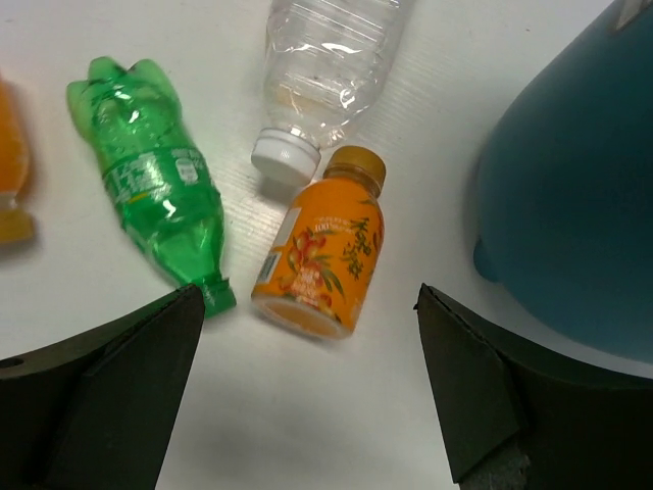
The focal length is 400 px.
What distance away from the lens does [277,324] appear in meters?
0.271

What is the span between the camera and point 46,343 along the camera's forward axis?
249 millimetres

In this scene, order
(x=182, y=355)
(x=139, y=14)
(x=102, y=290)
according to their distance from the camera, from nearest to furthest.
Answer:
(x=182, y=355), (x=102, y=290), (x=139, y=14)

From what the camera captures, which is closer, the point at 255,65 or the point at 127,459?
the point at 127,459

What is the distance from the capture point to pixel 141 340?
10.0cm

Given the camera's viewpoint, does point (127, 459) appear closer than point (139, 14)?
Yes

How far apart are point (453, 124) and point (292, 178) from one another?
14.5cm

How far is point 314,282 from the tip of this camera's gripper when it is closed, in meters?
0.053

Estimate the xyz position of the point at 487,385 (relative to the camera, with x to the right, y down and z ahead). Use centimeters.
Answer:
(3.5, 2.9, 8.6)

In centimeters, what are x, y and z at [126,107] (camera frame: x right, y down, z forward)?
(-11.3, -8.0, 22.2)

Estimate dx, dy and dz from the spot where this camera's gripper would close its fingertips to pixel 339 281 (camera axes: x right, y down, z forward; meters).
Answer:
(0.013, -0.001, 0.056)

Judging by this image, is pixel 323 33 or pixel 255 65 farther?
pixel 255 65

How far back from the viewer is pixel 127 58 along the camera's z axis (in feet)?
0.912

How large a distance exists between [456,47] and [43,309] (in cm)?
35.3

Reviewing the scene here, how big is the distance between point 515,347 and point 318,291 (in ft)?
0.404

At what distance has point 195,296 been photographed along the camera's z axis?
0.466 ft

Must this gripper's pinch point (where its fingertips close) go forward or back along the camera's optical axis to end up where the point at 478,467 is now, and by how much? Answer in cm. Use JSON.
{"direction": "back", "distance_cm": 5.8}

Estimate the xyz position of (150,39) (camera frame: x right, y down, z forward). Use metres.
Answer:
(-0.126, -0.151, 0.282)

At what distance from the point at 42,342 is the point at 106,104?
153mm

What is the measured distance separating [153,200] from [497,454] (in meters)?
0.197

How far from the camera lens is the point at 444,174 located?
301mm

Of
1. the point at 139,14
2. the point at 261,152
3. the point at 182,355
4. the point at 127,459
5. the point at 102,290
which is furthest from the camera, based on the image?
the point at 139,14

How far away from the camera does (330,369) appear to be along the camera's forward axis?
0.893 feet

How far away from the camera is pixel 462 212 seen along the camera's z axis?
300 millimetres

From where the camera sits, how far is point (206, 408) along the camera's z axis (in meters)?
0.258

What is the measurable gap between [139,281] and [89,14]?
7.55 inches

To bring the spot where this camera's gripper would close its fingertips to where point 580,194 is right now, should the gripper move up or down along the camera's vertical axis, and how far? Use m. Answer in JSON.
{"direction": "up", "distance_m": 0.042}
